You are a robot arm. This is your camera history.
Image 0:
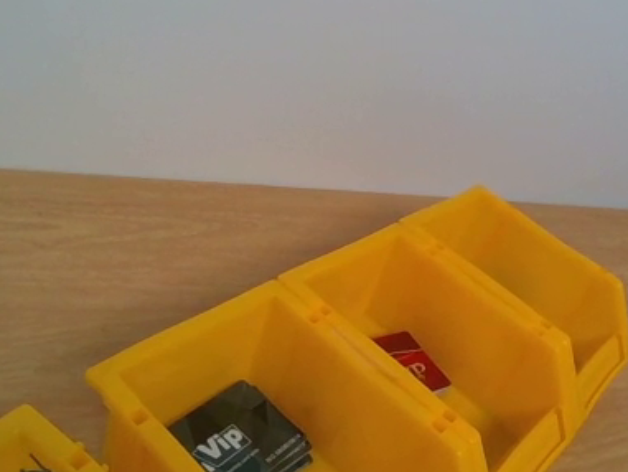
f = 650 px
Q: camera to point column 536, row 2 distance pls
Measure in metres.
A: 0.550 m.
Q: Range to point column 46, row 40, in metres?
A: 0.456 m.
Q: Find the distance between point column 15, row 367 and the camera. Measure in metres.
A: 0.367 m.
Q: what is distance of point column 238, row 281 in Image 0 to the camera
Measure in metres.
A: 0.474 m.
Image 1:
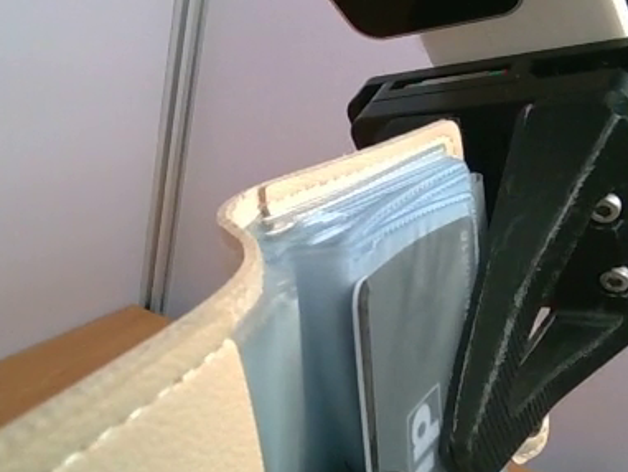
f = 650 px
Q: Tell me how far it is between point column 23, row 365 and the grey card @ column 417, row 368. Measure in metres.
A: 0.738 m.
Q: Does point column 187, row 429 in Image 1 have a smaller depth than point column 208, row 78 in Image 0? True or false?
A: True.
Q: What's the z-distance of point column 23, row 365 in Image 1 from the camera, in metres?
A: 0.744 m.
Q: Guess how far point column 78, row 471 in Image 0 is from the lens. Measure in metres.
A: 0.245 m.
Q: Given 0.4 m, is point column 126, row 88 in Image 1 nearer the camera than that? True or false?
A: False.
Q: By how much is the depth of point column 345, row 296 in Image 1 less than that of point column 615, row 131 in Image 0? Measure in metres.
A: 0.597 m.
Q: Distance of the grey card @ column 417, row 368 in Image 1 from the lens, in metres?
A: 0.102 m.
